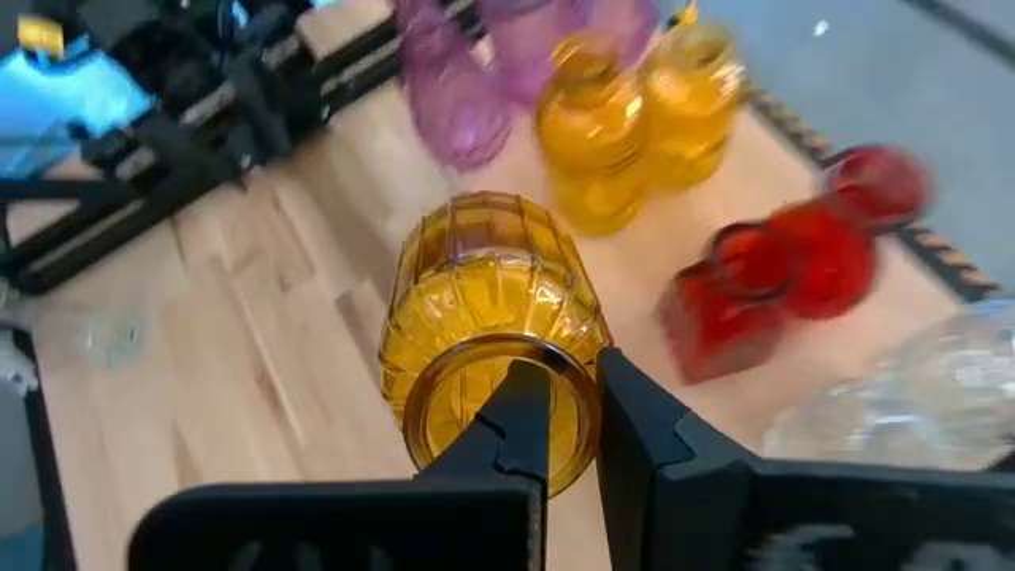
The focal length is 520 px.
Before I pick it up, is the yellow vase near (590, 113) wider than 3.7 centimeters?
Yes
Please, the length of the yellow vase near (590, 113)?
Probably 11.9 centimeters.
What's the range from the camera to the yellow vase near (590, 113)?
It's 27.1 centimeters away.
